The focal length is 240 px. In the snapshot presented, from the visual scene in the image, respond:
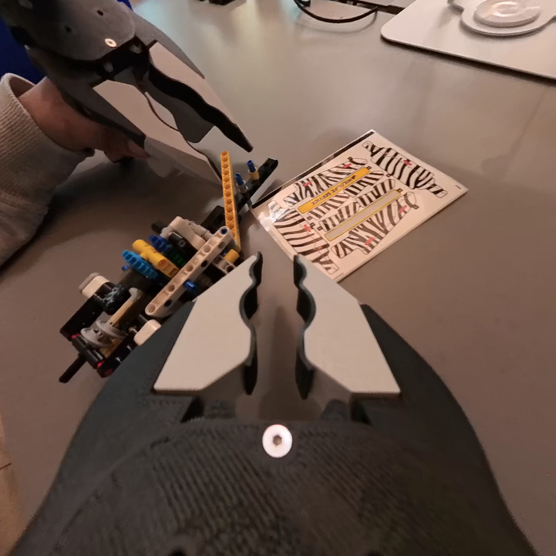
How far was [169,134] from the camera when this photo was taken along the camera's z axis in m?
0.18

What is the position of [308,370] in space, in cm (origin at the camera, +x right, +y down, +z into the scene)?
(0.9, 2.8, 7.1)

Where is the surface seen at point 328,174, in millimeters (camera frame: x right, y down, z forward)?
(46, -94, 216)

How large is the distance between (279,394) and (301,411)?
1.7 centimetres

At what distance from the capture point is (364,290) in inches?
6.55

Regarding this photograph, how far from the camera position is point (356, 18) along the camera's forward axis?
310mm

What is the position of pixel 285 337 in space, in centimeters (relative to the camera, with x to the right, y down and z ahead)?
(0.5, 4.1, 16.1)

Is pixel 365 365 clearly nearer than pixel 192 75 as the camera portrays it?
Yes

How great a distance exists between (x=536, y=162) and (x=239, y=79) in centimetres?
32.5

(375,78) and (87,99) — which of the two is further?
(375,78)

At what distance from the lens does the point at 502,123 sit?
211 mm

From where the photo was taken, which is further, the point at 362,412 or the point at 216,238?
the point at 216,238

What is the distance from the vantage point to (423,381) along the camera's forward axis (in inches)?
2.59

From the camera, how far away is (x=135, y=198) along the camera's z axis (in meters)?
0.24

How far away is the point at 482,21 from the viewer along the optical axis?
0.861ft

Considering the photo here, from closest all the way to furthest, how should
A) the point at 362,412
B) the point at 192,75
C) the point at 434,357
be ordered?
the point at 362,412, the point at 434,357, the point at 192,75

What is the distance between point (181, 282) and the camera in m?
0.15

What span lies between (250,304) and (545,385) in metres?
0.17

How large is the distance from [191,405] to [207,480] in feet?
0.06

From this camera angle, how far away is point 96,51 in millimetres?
161

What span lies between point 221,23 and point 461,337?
1.801ft

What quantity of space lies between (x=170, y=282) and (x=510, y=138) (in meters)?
0.30

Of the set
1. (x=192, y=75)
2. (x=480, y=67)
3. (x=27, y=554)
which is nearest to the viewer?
(x=27, y=554)
